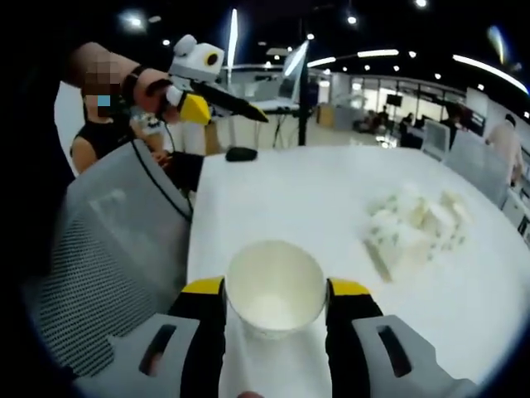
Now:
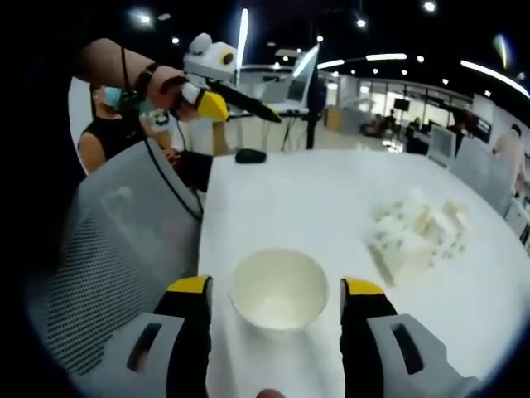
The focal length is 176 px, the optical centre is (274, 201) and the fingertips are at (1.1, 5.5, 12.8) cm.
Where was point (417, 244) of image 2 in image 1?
[414, 238]
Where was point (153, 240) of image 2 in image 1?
[145, 242]
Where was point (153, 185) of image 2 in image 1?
[142, 187]
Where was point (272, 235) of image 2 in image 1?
[263, 233]
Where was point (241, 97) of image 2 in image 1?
[227, 98]
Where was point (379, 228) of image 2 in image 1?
[374, 223]
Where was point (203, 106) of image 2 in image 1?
[185, 108]
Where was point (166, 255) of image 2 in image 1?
[157, 257]
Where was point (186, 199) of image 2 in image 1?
[176, 199]
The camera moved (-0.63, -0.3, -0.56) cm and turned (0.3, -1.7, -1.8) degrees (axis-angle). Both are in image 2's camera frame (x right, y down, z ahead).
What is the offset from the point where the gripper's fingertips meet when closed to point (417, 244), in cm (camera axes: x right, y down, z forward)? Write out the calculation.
In image 1: (414, 238)
Lens distortion: too large to triangulate
Estimated depth ≈ 15.8 cm
Right of the camera ≈ 17.6 cm
Down from the camera ≈ 5.3 cm
Offset = (right, down, depth) - fingertips = (17.6, 5.3, 15.8) - (1.1, 5.5, 12.8) = (16.5, -0.2, 3.0) cm
Would the fingertips close on that exact spot? no
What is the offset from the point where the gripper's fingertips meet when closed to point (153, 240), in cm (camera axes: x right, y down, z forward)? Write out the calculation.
In image 1: (145, 242)
Lens distortion: too large to triangulate
Estimated depth ≈ 18.2 cm
Right of the camera ≈ -15.3 cm
Down from the camera ≈ 4.8 cm
Offset = (right, down, depth) - fingertips = (-15.3, 4.8, 18.2) - (1.1, 5.5, 12.8) = (-16.4, -0.7, 5.4) cm
Would the fingertips close on that exact spot? no
